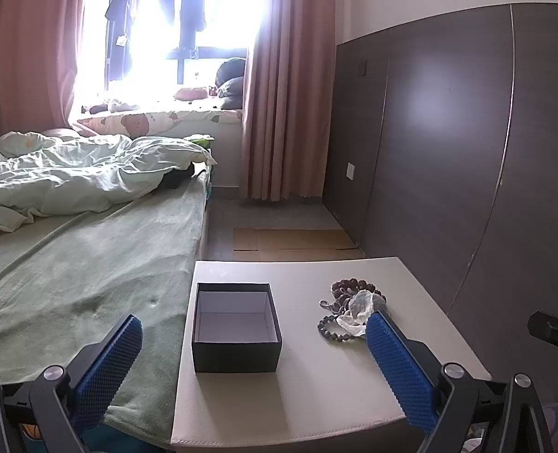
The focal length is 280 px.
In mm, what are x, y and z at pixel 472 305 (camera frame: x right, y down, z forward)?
(617, 241, 719)

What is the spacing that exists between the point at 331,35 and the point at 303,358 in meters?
1.957

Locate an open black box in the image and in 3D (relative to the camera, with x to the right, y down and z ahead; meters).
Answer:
[237, 327], at (-0.059, 0.147, 0.392)

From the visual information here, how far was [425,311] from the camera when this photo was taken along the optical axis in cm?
44.9

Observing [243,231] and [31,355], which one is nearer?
[31,355]

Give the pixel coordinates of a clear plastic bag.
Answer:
[354,306]

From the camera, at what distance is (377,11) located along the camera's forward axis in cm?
117.1

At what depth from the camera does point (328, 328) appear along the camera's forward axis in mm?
413

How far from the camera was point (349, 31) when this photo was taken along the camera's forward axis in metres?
1.537

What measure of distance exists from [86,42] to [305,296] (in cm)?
229.6

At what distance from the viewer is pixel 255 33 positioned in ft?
4.744

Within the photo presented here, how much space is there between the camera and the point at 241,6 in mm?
2054

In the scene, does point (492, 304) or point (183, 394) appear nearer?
point (183, 394)

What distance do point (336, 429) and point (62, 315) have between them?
429 millimetres

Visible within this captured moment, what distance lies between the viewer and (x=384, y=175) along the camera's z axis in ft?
4.193

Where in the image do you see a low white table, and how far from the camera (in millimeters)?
[301,396], 297 millimeters

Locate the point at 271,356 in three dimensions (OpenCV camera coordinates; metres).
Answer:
(-0.007, 0.156, 0.314)

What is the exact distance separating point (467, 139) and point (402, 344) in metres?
0.923

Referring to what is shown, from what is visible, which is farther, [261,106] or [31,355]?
[261,106]

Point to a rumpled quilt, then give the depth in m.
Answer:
(38, 189), 0.615 m

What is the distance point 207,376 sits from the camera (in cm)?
30.8

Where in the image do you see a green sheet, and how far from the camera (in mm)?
[38, 281], 391 mm
